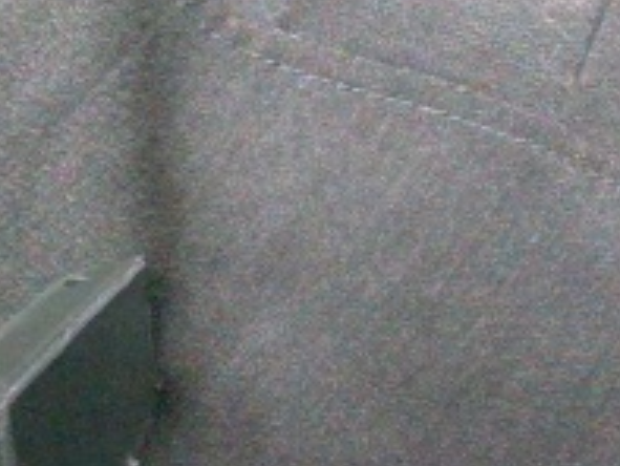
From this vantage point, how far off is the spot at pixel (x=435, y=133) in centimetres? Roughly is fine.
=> roughly 11cm
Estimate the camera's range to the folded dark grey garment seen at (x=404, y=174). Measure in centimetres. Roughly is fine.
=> roughly 11cm
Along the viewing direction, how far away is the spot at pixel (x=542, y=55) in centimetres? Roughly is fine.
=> roughly 11cm
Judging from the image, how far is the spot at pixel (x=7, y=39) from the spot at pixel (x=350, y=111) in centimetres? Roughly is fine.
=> roughly 6cm
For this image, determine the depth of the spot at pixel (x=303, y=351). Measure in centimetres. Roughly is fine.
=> roughly 10cm
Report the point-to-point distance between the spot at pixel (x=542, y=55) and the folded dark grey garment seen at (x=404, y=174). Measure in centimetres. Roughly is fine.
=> roughly 3cm
